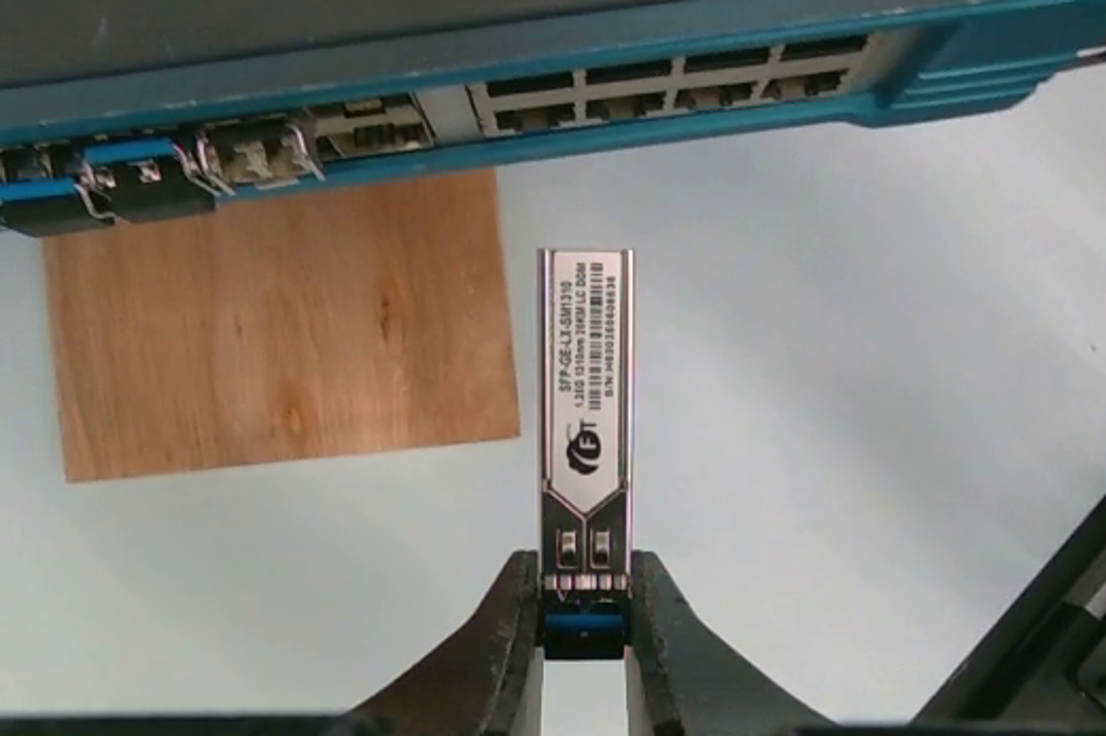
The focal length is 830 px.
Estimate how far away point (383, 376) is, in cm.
39.6
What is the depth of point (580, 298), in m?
0.104
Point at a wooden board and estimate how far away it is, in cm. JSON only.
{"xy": [308, 325], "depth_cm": 39.5}
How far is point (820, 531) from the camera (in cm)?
41.7
